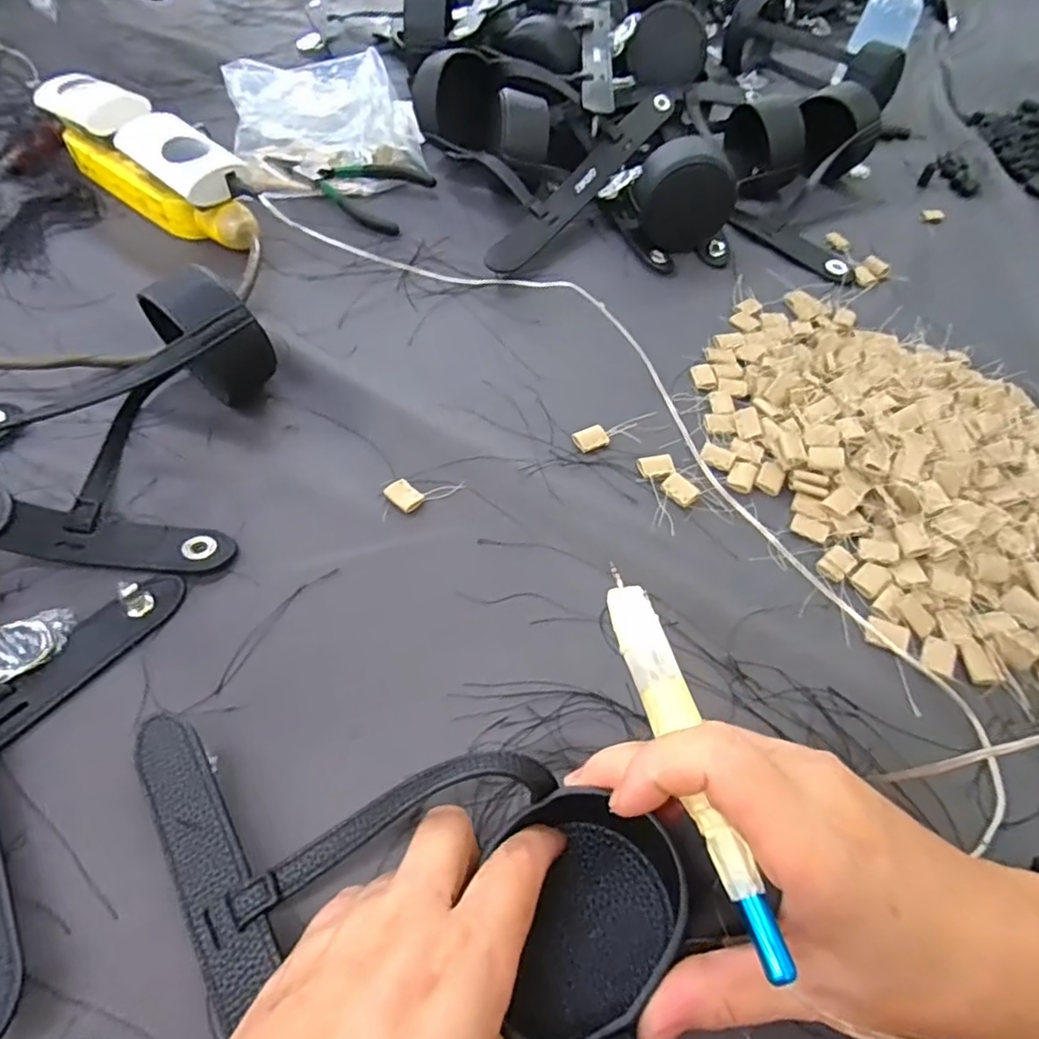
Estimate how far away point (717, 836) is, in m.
0.208
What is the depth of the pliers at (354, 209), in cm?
54.0
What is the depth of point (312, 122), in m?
0.510
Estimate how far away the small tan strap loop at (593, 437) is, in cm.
38.6
